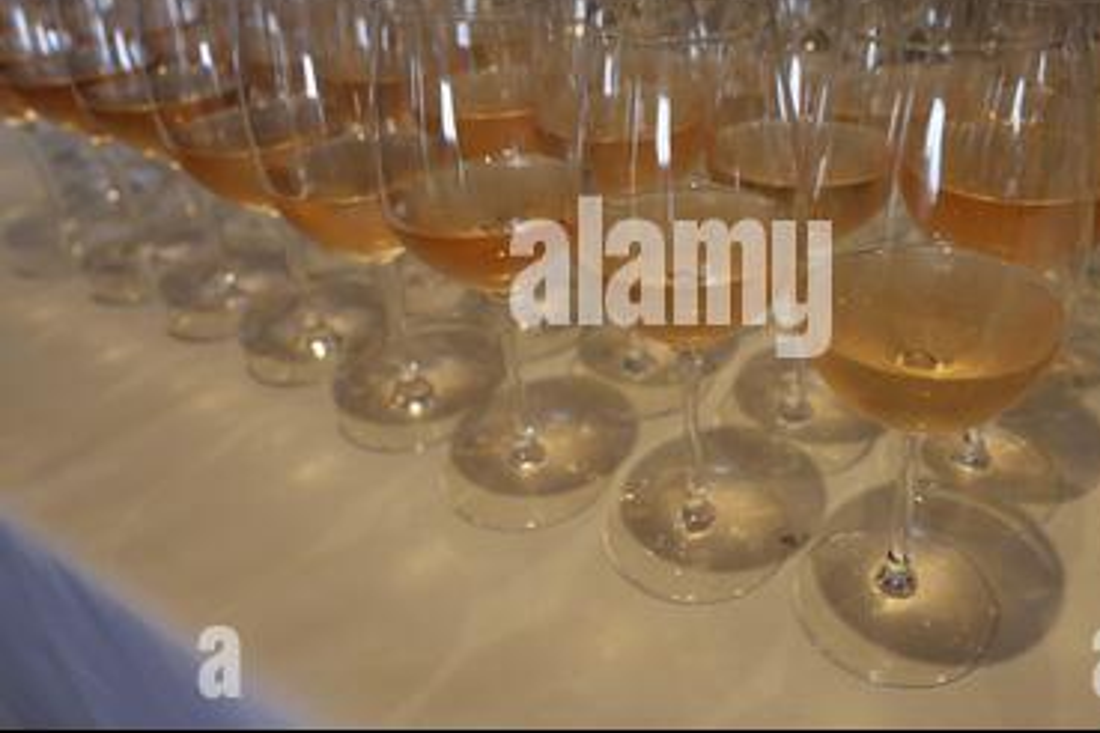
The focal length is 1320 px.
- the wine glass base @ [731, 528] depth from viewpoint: 43.1 centimeters.
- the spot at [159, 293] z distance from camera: 57.7 centimeters.
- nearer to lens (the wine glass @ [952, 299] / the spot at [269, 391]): The wine glass @ [952, 299].
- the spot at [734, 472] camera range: 46.1 centimeters.
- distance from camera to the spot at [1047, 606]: 38.7 centimeters.
